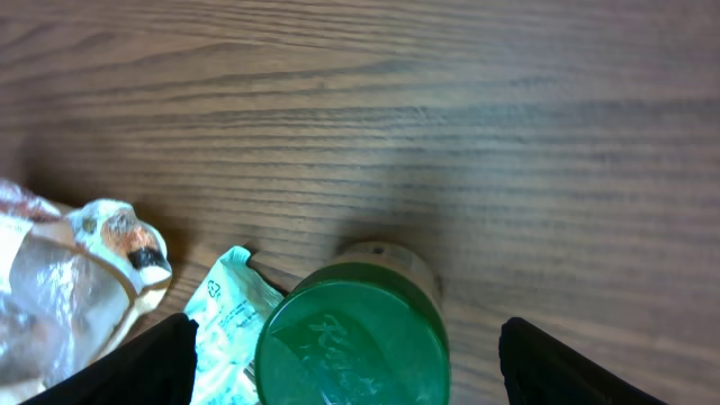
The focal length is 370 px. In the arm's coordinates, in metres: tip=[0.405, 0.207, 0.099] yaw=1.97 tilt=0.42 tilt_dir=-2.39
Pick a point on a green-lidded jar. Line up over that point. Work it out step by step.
Green-lidded jar: at (353, 350)
Where the gripper would land: (367, 307)
Offset right in the image ≈ -0.004 m
Offset up in the image ≈ -0.015 m
Image right, in the arm's axes = (cos(yaw), sin(yaw)) = (cos(1.97), sin(1.97)) = (-0.389, 0.921)
Image up, in the arm's axes = (-sin(yaw), cos(yaw)) = (-0.921, -0.389)
Move = offset right × image right + offset up × image up = -0.004 × (-0.389, 0.921) + (-0.015) × (-0.921, -0.389) = (0.015, 0.002) m
Target = tip + move = (0.405, 0.207) + (0.015, 0.002) = (0.420, 0.209) m
Length of the move = √(0.015² + 0.002²) = 0.015 m
Lined up before moving (within 0.02 m)? 0.015 < 0.02, so yes
